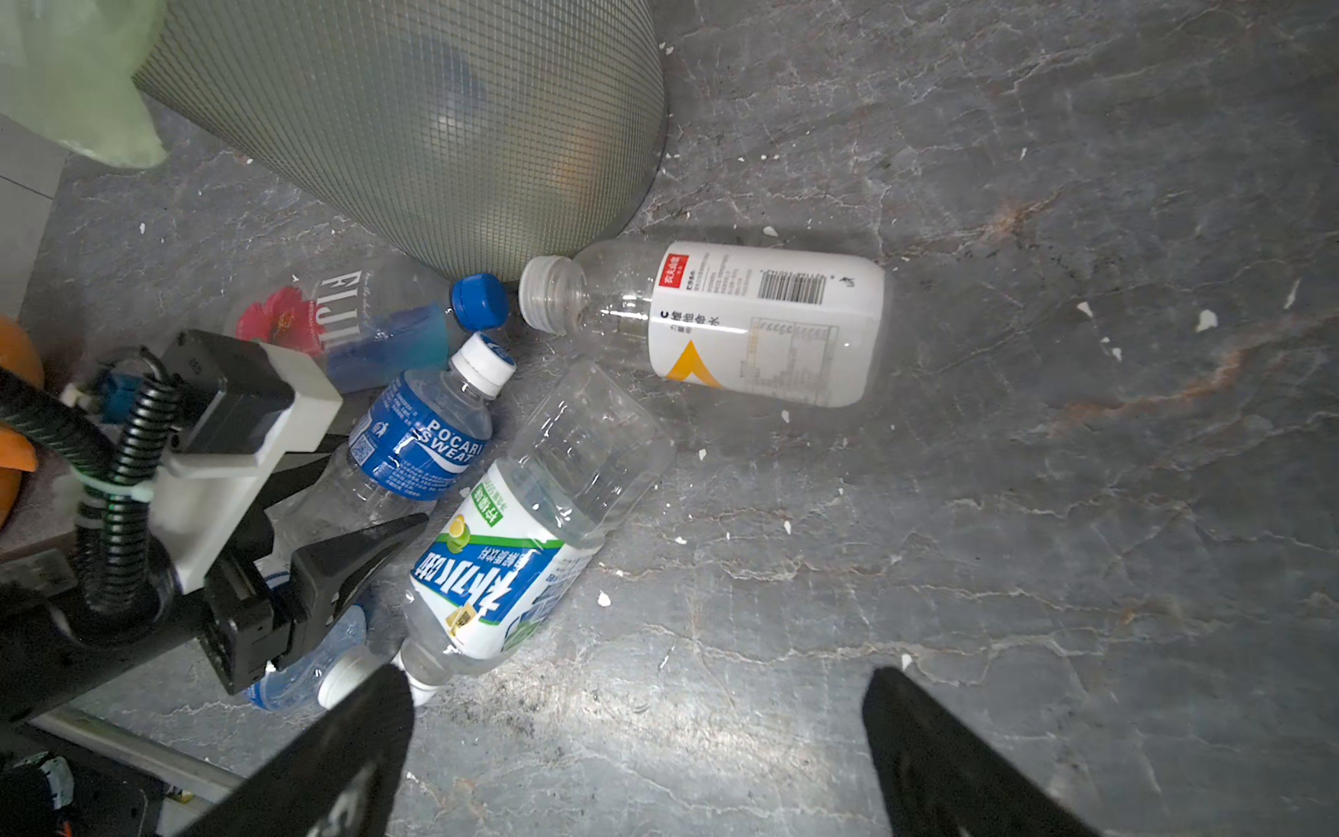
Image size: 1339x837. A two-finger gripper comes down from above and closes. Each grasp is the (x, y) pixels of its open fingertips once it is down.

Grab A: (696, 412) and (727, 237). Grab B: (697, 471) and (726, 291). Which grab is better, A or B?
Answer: A

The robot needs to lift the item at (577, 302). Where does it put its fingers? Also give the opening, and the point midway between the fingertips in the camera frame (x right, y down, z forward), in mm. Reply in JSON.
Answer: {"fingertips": [[665, 398], [702, 240]], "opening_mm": 82, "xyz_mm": [20, -50, 248]}

